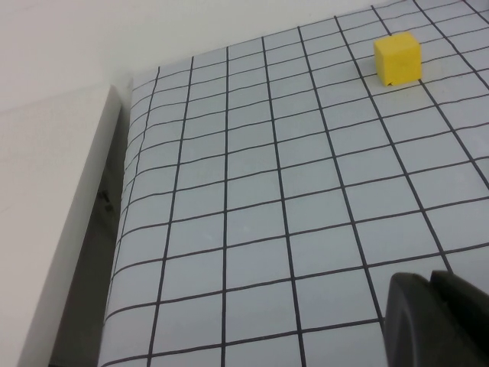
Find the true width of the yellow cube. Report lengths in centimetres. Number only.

4.4

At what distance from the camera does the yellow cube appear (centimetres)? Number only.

44.0

